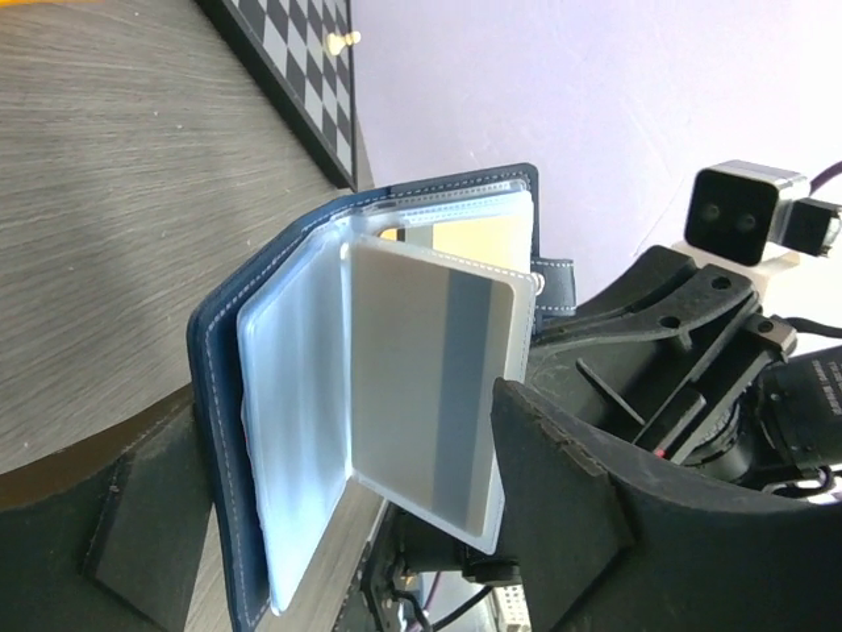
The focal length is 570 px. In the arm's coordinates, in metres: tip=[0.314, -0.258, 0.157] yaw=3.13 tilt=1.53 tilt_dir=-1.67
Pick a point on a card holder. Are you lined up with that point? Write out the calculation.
Card holder: at (386, 323)
Where the gripper would land if lowered straight down: (306, 397)
Error right in the image ≈ 0.008 m
Error up in the image ≈ 0.024 m
Image right, in the arm's axes = (cos(yaw), sin(yaw)) = (cos(3.13), sin(3.13)) = (-1.000, 0.012)
Image up, in the arm's axes = (-sin(yaw), cos(yaw)) = (-0.012, -1.000)
Move = error right · image right + error up · image up = 0.008 · (-1.000, 0.012) + 0.024 · (-0.012, -1.000) = (-0.008, -0.024) m
Goal = tip + move = (0.314, -0.258) + (-0.008, -0.024) = (0.306, -0.282) m
Distance to move = √((-0.008)² + (-0.024)²) = 0.025 m
Lined up (within 0.02 m)? 0.025 ≥ 0.02, so no
